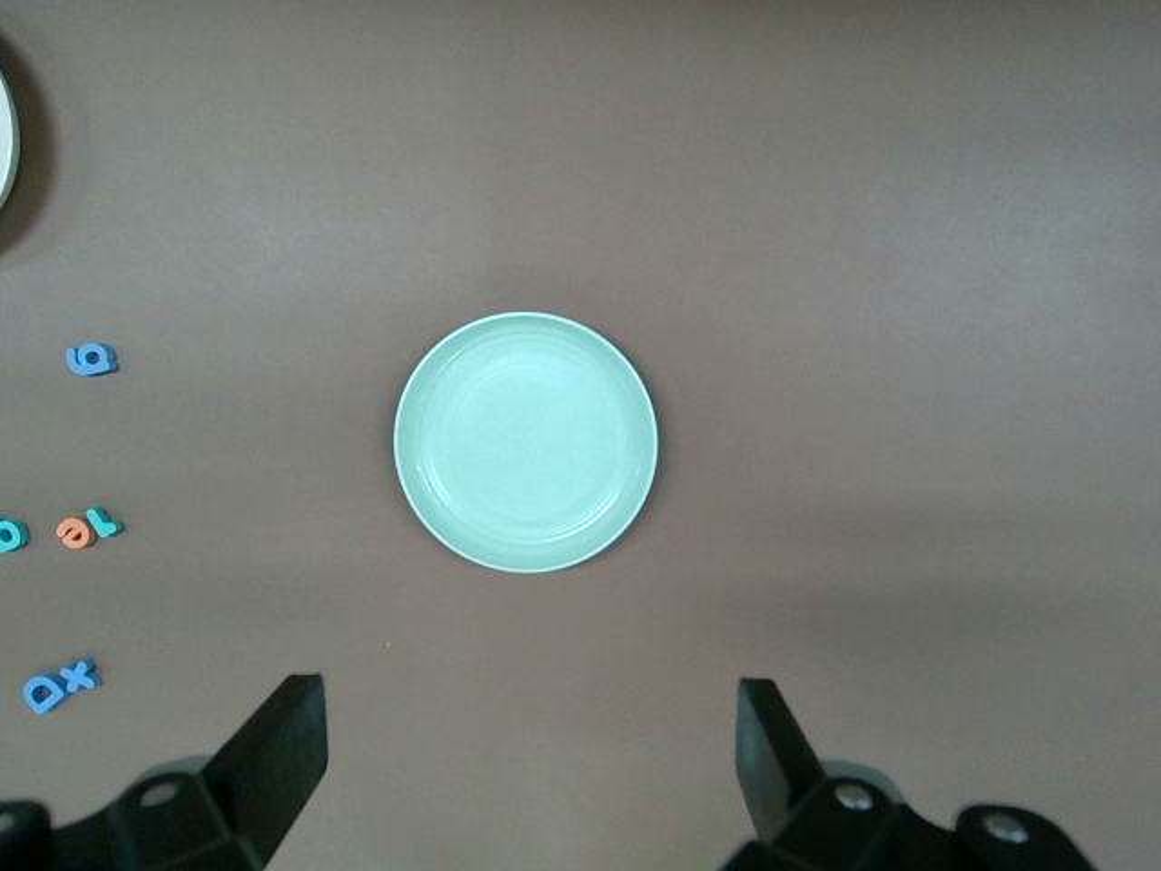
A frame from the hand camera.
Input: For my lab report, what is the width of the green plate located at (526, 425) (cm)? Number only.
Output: 19.7
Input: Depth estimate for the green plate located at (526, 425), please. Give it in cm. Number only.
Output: 54.4
